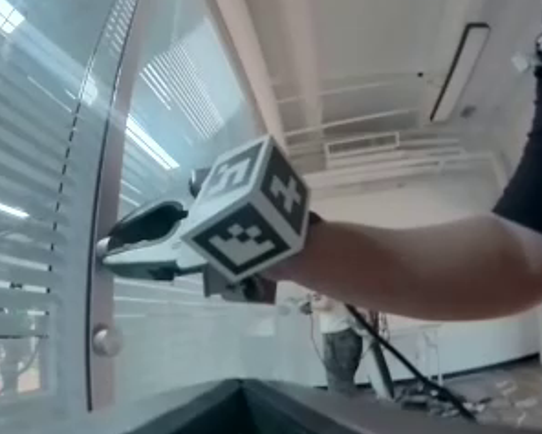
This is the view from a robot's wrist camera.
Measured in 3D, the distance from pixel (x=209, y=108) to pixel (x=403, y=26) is 9.5 ft.
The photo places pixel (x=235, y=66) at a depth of 4.6 ft.
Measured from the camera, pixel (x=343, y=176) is 12.7 ft away.
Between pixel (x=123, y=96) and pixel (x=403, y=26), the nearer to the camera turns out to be pixel (x=123, y=96).
